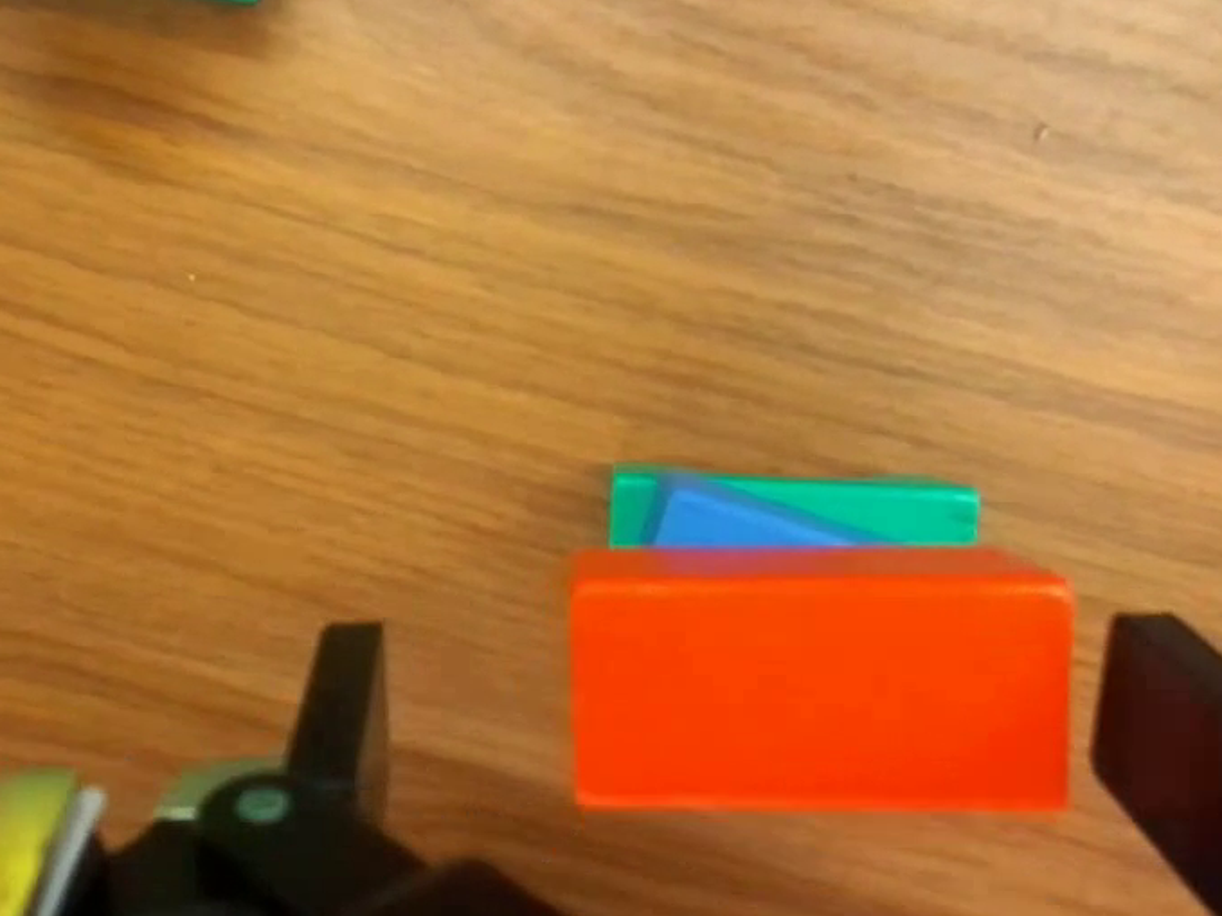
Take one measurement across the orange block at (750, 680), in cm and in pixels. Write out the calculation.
Real size ≈ 5.8 cm
Opposite edges: (569, 680), (1069, 680)
Size in the image = 1069 - 569 = 500 px
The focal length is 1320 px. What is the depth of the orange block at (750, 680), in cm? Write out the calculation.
Depth = focal length × real size / size in the image = 1320 × 5.8 / 500 = 15.3 cm
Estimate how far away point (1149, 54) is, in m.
0.236
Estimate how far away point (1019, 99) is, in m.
0.238
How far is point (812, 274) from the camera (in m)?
0.245
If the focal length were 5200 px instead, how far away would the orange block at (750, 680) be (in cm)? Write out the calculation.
Depth = focal length × real size / size in the image = 5200 × 5.8 / 500 = 60.3 cm
